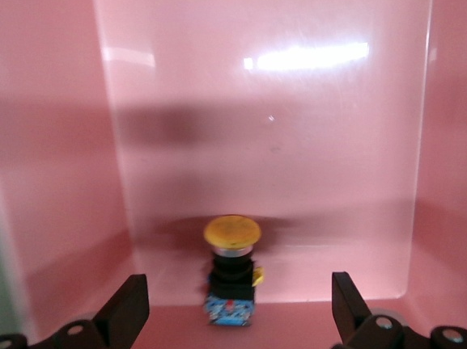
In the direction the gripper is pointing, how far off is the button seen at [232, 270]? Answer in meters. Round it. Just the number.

0.05

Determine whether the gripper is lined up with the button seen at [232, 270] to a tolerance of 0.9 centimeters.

No

